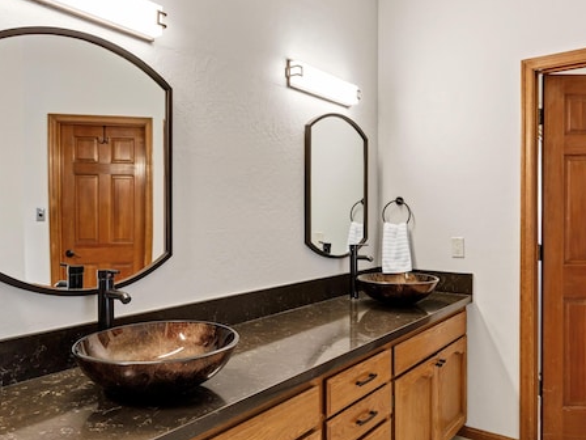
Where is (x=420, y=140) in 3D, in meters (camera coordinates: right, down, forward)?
(0.77, -0.48, 3.00)

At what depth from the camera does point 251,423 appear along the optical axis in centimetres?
128

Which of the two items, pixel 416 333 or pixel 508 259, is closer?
pixel 416 333

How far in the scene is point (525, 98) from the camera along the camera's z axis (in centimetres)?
264

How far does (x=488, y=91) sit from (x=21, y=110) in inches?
92.2

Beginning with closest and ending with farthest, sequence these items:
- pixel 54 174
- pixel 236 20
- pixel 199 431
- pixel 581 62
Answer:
pixel 199 431 < pixel 54 174 < pixel 236 20 < pixel 581 62

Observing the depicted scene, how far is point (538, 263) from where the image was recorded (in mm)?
2746

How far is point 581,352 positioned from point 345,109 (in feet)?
6.25

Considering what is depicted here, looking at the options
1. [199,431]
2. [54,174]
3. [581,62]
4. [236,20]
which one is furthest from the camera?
[581,62]

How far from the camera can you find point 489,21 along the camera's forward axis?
276cm

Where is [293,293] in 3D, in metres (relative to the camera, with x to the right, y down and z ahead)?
(0.00, 0.36, 2.39)

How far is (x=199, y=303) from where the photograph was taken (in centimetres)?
190

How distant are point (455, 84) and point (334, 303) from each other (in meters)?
1.45

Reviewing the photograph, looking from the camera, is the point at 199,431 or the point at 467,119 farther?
the point at 467,119

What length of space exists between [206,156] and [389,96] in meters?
1.59

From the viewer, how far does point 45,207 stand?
1474 mm

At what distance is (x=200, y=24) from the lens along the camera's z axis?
193cm

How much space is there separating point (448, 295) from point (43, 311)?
6.97 feet

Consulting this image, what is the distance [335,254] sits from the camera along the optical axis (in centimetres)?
270

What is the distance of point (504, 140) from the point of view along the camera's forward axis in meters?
2.70

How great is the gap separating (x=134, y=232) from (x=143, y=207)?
94mm

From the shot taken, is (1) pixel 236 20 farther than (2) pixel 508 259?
No

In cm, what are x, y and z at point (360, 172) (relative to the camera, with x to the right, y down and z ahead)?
(40, -29, 295)
